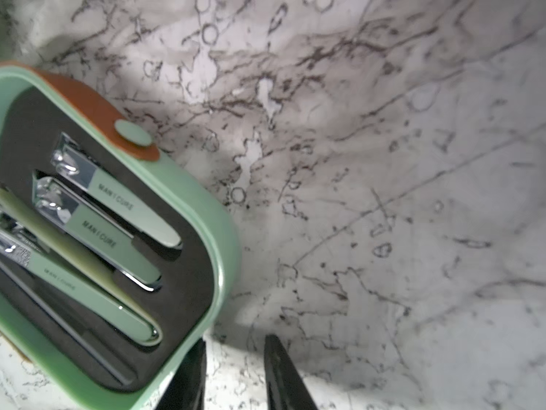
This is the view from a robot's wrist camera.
how to center the jaws on the thin dark rod @ [57, 316]? left or right, up or down, how much
Report lengths in cm.
=> About 7.8 cm to the left and 0.4 cm up.
How would you describe where the slim olive file @ [65, 243] is, relative to the fingers, on all three gripper axes, in cm?
=> About 6.6 cm to the left, 3.7 cm up and 1.6 cm forward.
How far in front of the tool tip does the thin dark rod @ [57, 316] sit along the gripper's axis, ignoring sideways offset, in cm?
=> 1.3 cm forward.
